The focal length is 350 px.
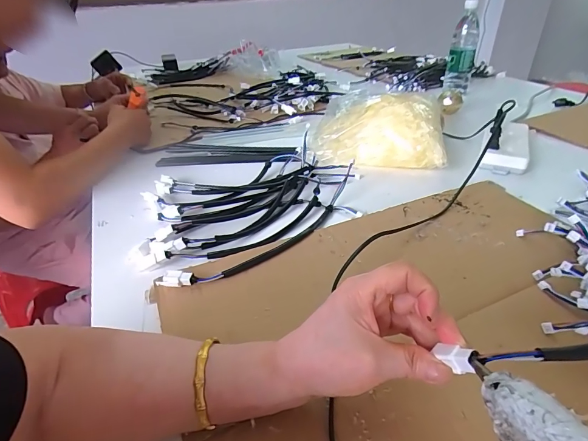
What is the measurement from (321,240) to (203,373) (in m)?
0.247

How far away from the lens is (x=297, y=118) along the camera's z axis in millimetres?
846

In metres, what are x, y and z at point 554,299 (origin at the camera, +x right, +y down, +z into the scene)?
(0.266, 0.080, 0.359)

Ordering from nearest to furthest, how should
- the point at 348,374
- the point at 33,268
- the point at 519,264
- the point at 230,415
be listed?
the point at 348,374 → the point at 230,415 → the point at 519,264 → the point at 33,268

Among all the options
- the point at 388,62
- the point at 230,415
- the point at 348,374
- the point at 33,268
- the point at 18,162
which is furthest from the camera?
the point at 388,62

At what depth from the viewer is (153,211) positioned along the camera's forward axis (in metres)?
0.537

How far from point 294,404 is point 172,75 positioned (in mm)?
1361

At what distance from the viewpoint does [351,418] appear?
26.5cm

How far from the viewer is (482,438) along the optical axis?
254 mm

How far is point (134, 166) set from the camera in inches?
26.21

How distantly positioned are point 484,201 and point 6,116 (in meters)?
0.960

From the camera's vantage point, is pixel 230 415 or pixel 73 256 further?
pixel 73 256

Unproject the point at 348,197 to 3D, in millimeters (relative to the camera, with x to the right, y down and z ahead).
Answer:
(84, -35, 545)

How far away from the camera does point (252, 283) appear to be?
400 mm

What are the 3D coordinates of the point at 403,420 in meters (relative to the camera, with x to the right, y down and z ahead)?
(0.082, 0.150, 0.264)

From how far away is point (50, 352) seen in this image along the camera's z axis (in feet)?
0.794

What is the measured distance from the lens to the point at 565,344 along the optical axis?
1.031 feet

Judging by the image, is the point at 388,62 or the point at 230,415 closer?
the point at 230,415

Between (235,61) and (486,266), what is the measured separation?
1206 mm

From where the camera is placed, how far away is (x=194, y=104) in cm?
95.2

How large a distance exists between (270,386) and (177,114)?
84.0cm

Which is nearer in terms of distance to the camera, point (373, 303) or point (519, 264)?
point (373, 303)

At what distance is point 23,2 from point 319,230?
25.47 inches
